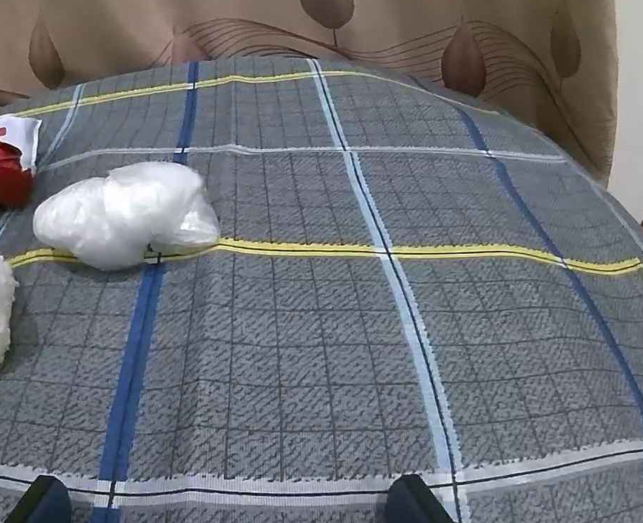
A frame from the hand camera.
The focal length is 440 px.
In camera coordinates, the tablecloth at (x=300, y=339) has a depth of 15.2 centimetres.
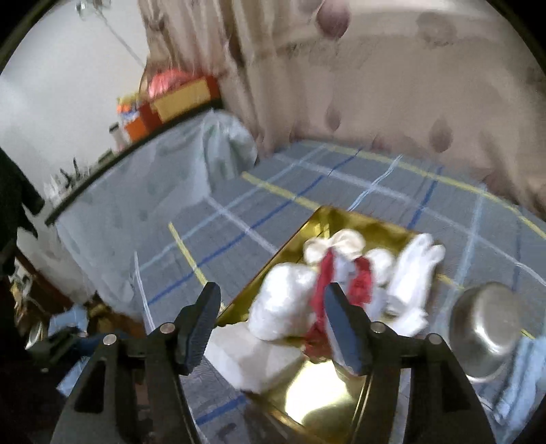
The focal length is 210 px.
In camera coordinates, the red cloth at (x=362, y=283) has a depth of 17.4 centimetres.
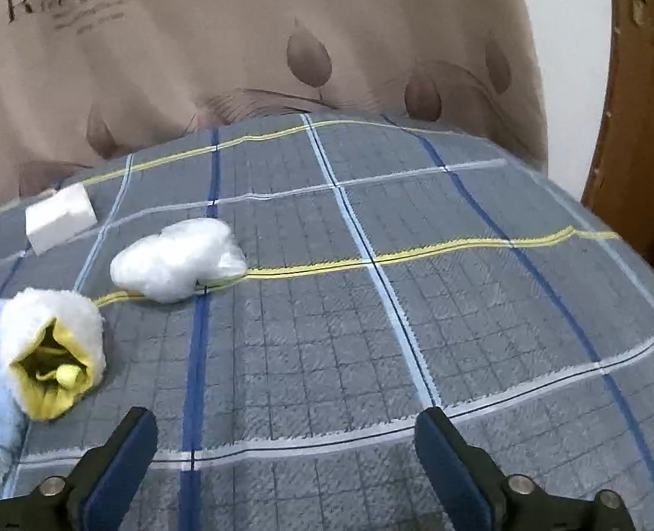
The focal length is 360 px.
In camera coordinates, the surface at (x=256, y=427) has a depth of 13.3 centimetres.
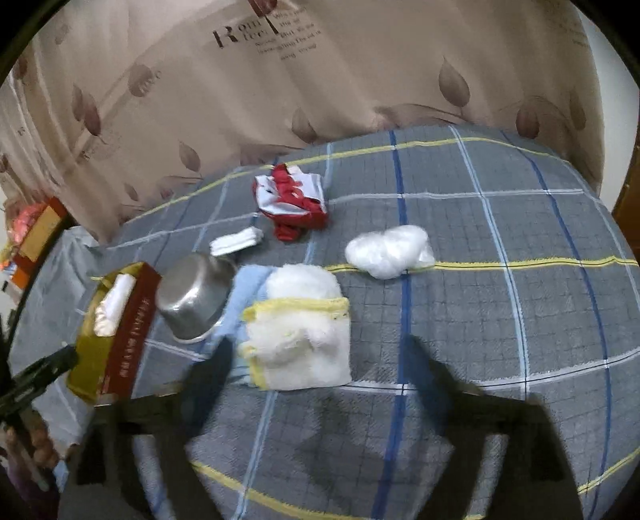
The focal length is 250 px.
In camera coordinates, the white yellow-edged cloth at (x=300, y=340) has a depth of 16.3 centimetres.
